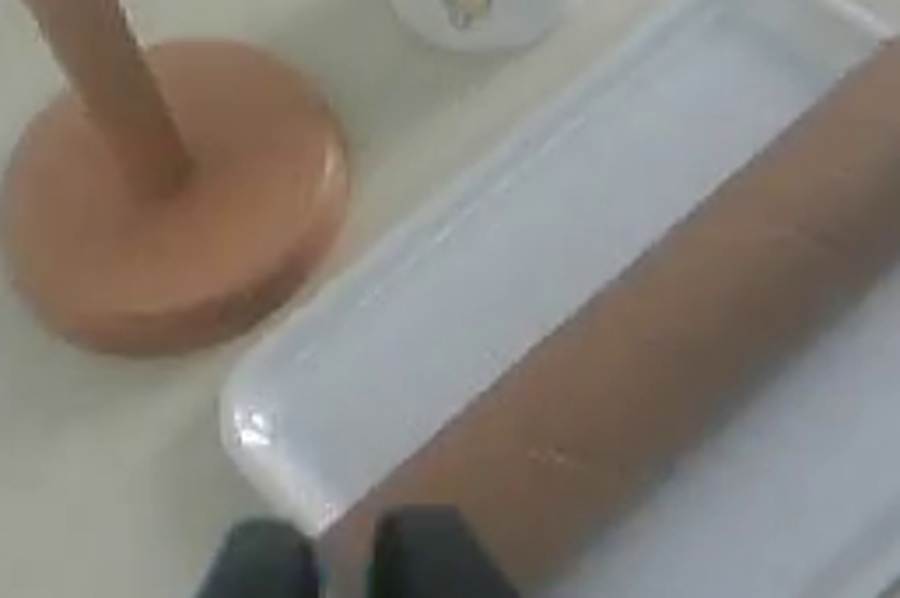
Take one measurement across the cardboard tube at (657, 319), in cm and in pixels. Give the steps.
Actual size: about 4.8 cm
Edges: (618, 276), (730, 401)
Size in the image = sqrt((730 - 618)^2 + (401 - 276)^2) = 168 px
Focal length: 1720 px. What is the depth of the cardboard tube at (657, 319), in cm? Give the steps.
Depth = focal length * actual size / size in the image = 1720 * 4.8 / 168 = 49.1 cm
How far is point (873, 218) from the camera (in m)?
0.51
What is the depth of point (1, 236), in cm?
61.7
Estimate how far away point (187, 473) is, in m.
0.56
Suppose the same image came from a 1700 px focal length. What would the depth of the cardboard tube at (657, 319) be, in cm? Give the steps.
Depth = focal length * actual size / size in the image = 1700 * 4.8 / 168 = 48.6 cm
